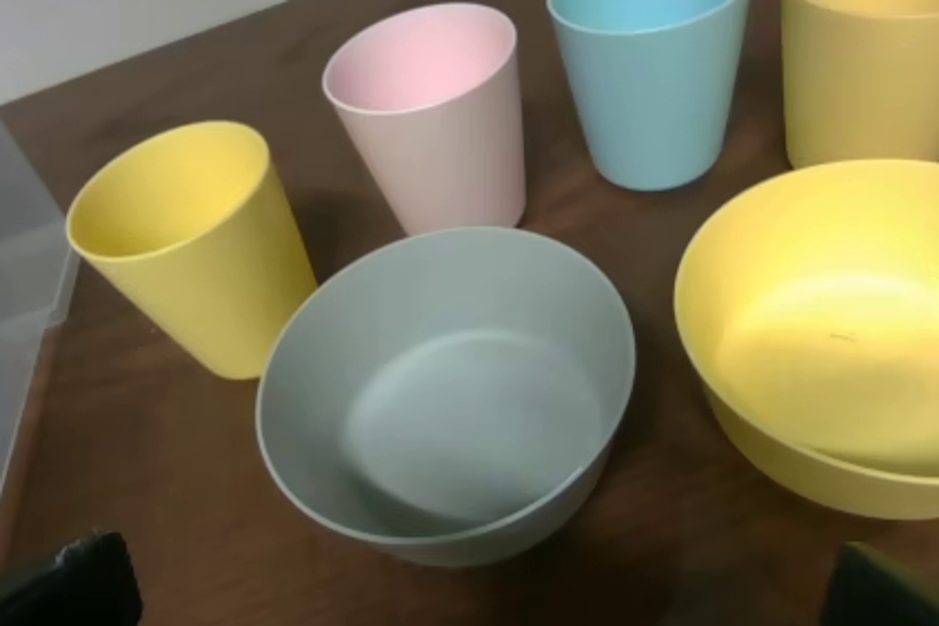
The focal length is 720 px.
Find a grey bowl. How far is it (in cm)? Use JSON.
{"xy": [447, 385], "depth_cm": 27.3}
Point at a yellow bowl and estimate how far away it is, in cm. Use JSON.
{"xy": [922, 322], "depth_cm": 24.3}
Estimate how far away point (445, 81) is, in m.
0.311
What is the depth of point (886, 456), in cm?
21.7
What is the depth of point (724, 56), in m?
0.263
